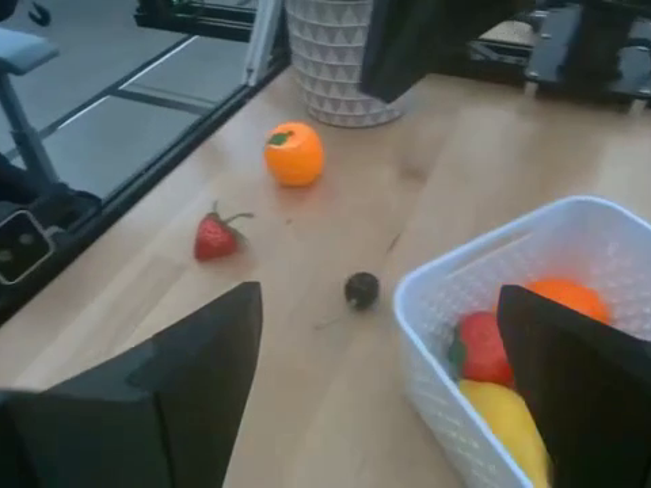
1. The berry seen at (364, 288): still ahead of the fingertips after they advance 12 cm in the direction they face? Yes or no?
Yes
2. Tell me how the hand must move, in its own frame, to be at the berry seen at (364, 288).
0.6 cm right, 7.9 cm down, 17.2 cm forward
